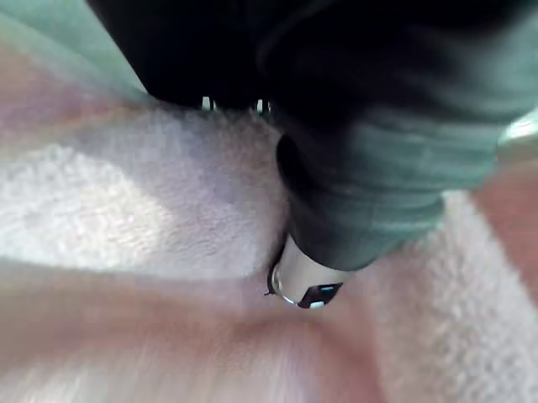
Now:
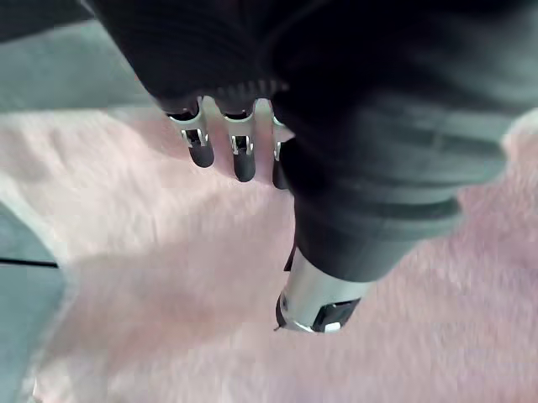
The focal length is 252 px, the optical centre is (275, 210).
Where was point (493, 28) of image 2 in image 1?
on the gripper
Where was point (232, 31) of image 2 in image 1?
on the gripper
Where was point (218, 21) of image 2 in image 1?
on the gripper
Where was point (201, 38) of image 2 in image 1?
on the gripper
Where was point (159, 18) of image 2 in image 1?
on the gripper
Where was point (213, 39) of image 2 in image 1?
on the gripper
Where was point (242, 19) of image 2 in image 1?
on the gripper
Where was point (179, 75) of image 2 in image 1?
on the gripper
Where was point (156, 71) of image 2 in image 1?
on the gripper
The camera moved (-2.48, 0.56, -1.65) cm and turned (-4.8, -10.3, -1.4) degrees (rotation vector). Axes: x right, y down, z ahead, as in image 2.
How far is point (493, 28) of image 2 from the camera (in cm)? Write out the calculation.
Same point in image 1: it moves with the camera, so can't triangulate
Depth by eye: about 3.9 cm
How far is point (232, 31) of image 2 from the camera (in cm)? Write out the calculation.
Same point in image 1: it moves with the camera, so can't triangulate
Depth by eye: about 5.7 cm
